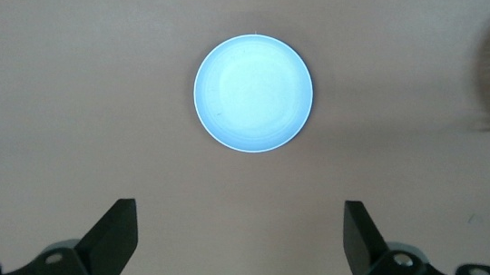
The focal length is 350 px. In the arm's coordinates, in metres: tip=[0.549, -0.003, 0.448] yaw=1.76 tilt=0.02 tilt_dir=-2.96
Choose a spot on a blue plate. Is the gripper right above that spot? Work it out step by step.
Blue plate: at (252, 93)
Going straight down, the gripper lands at: (256, 105)
Gap right in the image ~ -0.007 m
Gap up in the image ~ 0.022 m
Image right, in the arm's axes = (cos(yaw), sin(yaw)) = (cos(1.76), sin(1.76)) = (-0.188, 0.982)
Image up, in the arm's axes = (-sin(yaw), cos(yaw)) = (-0.982, -0.188)
Move = gap right * image right + gap up * image up = -0.007 * (-0.188, 0.982) + 0.022 * (-0.982, -0.188) = (-0.020, -0.011) m
Target = tip + move = (0.549, -0.003) + (-0.020, -0.011) = (0.529, -0.014) m
Length of the move = sqrt((-0.020)**2 + (-0.011)**2) = 0.023 m
Lined up (within 0.02 m)? 0.023 >= 0.02, so no
